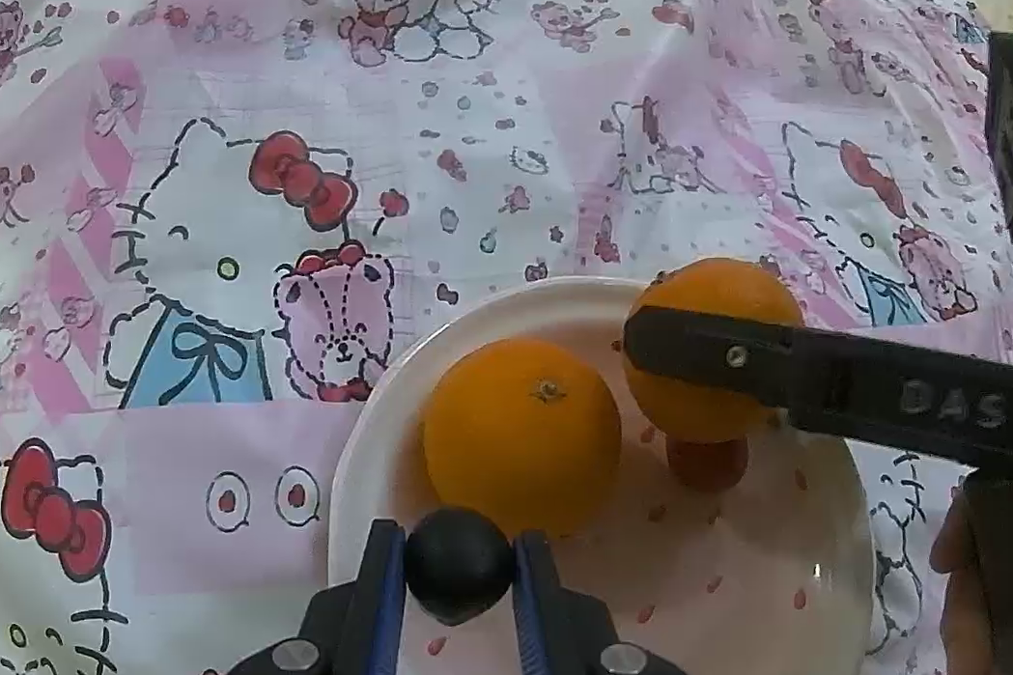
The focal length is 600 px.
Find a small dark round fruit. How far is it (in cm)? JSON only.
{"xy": [460, 563], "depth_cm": 10.7}
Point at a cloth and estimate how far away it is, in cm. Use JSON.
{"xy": [163, 210], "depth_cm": 20.8}
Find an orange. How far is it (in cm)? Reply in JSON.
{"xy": [522, 437], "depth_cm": 16.4}
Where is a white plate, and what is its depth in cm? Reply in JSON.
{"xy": [734, 612], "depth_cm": 19.4}
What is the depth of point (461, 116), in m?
0.250
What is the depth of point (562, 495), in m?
0.169
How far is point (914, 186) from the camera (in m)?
0.280
